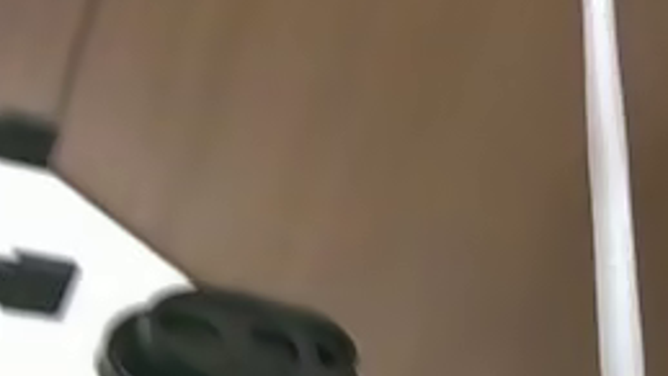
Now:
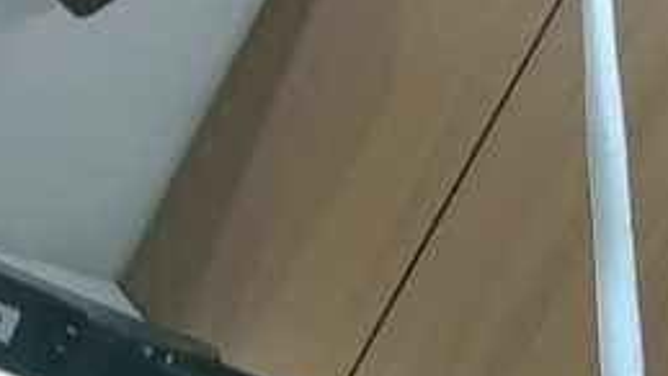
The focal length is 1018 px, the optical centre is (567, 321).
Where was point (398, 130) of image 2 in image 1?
out of view
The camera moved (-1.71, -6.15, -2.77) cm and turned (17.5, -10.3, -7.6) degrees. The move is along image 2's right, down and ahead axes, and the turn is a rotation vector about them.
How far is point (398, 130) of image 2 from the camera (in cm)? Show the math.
Match in image 1: out of view, so can't triangulate
Depth by eye ~ 86.9 cm
